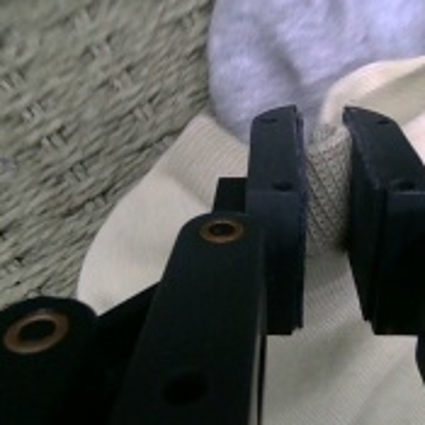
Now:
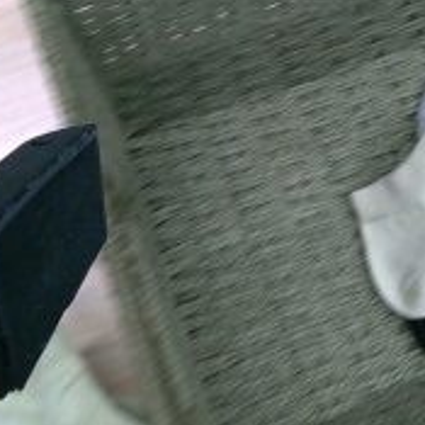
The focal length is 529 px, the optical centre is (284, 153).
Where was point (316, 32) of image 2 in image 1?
out of view
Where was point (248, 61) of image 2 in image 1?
out of view
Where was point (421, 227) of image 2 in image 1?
hidden
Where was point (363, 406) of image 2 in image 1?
out of view
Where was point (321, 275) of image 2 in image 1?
hidden
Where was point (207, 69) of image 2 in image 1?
out of view
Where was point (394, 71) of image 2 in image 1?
out of view
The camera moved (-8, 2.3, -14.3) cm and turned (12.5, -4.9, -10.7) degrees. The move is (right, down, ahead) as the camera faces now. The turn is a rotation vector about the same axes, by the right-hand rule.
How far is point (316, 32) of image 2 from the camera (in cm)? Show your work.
Same point in image 1: out of view, so can't triangulate
Depth by eye ≈ 30.6 cm
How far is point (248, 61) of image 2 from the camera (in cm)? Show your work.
Same point in image 1: out of view, so can't triangulate
Depth by eye ≈ 29.9 cm
